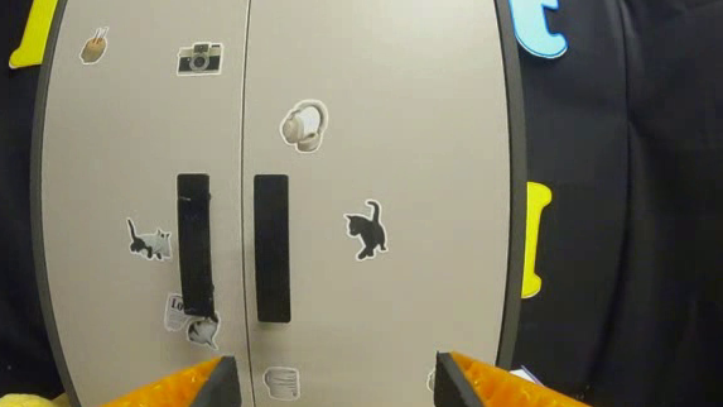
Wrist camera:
- Along the viewing direction, how far away is the point at (143,291)?
A: 19.1 cm
B: 126.8 cm
C: 35.9 cm
D: 67.5 cm
- C: 35.9 cm
- quick check: the point at (616,290) or the point at (58,220) closer to cam?
A: the point at (58,220)
B: the point at (616,290)
- A: the point at (58,220)
- From where this photo was taken, how far away is the point at (372,205)?
A: 34.8 cm
B: 53.1 cm
- A: 34.8 cm
- How far off is the point at (289,9) from whoever took this picture?
A: 54.9 cm
B: 33.8 cm
C: 89.2 cm
- B: 33.8 cm
- Report the depth value at the point at (177,77).
A: 14.4 cm
B: 22.2 cm
C: 34.3 cm
D: 9.4 cm
- C: 34.3 cm
